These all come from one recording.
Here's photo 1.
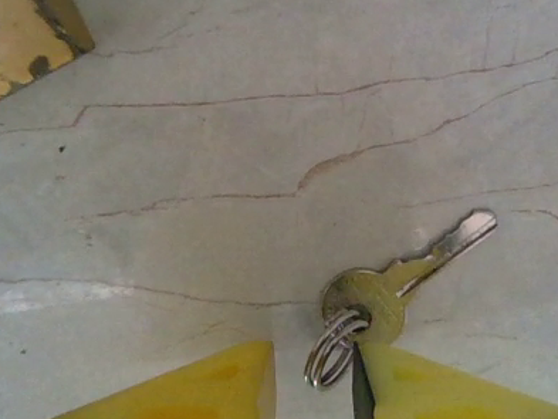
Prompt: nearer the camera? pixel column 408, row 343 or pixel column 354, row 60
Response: pixel column 354, row 60

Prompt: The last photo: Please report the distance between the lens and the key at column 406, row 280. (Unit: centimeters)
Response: 9.8

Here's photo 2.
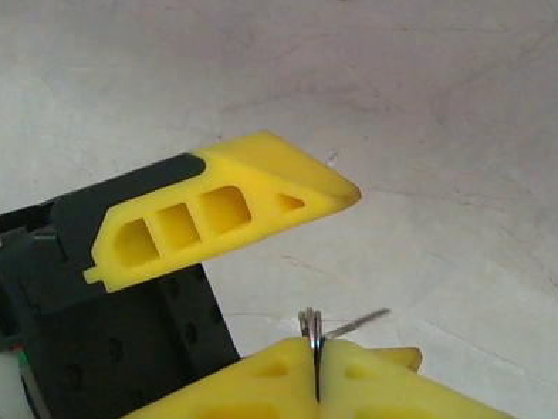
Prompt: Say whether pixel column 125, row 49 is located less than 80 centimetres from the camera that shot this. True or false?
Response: true

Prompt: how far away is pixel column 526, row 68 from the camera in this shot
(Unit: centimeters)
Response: 29.7

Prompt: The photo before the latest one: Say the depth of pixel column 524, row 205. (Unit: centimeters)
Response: 9.3

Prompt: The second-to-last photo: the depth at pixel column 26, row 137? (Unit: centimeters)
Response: 8.3

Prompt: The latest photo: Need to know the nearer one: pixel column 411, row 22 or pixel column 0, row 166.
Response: pixel column 411, row 22

